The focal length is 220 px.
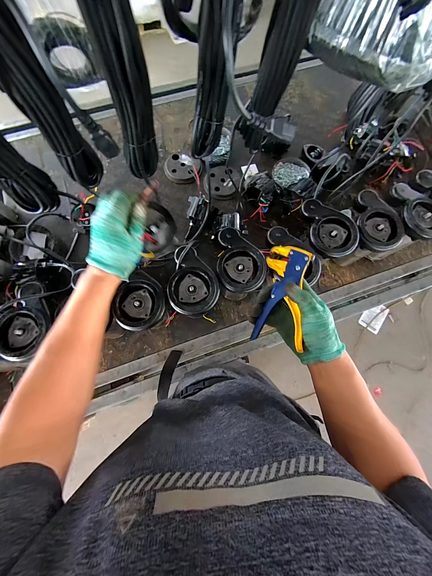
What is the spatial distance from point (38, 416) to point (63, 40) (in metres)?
0.694

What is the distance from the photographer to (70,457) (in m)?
0.292

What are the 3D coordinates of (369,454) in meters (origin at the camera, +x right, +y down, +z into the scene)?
(0.217, 0.235, 0.316)

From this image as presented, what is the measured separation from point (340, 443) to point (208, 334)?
402 mm

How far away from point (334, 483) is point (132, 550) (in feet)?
0.584

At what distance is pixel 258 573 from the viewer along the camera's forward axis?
0.487ft

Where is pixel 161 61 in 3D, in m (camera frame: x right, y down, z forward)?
(-0.187, -0.776, 0.764)

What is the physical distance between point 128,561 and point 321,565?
13.7 cm

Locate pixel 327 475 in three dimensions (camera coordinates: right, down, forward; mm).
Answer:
(107, 180, 214)

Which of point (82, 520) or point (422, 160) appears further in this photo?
point (422, 160)

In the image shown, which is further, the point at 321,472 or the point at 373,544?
the point at 321,472

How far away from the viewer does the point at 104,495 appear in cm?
22.2

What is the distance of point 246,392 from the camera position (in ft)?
1.306

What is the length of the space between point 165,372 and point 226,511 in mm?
362

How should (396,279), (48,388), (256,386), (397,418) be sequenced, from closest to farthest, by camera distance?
(48,388) < (256,386) < (396,279) < (397,418)

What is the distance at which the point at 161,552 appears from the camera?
16.4 cm

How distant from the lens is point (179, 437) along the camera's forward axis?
287 millimetres

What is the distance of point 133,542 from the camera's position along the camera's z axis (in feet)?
0.572

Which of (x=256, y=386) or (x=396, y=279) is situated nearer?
(x=256, y=386)

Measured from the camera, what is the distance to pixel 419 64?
0.314m

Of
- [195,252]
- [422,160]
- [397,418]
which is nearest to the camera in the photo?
[195,252]

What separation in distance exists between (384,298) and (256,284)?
458 millimetres

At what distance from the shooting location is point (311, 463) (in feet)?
0.739
